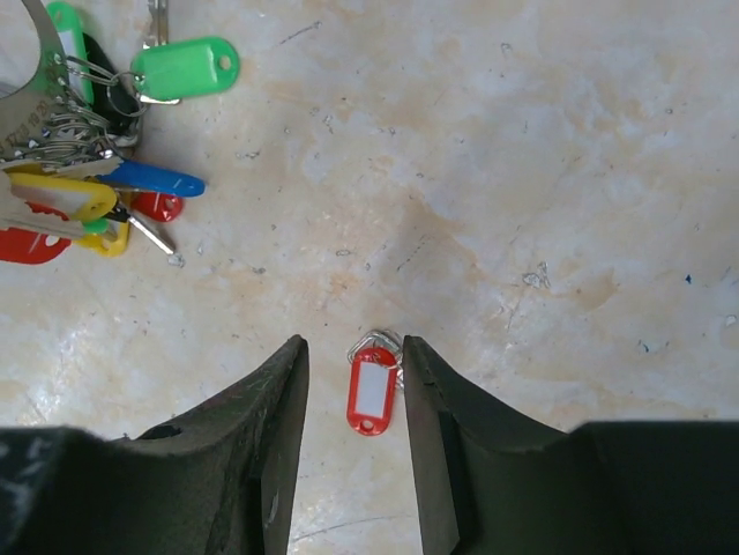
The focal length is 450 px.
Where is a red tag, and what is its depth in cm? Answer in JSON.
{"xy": [375, 364], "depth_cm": 22.1}
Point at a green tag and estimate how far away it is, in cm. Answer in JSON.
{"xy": [201, 66], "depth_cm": 19.4}
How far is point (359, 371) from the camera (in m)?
0.22
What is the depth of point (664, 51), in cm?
17.1
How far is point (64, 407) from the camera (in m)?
0.26
